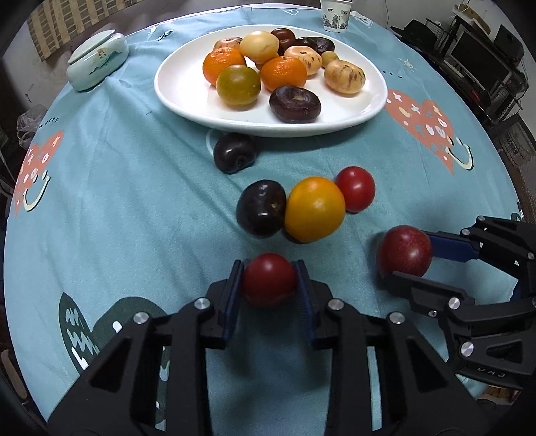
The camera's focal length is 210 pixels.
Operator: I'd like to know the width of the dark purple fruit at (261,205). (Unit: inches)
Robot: Close to 1.2 inches.
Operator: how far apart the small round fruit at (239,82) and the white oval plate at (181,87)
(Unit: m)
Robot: It's about 0.078 meters.
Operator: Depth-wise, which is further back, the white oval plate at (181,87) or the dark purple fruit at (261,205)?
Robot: The white oval plate is further.
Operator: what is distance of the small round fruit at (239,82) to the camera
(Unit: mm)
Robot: 146 millimeters, roughly.
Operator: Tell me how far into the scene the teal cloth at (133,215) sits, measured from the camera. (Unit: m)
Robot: About 0.137 meters from the camera.
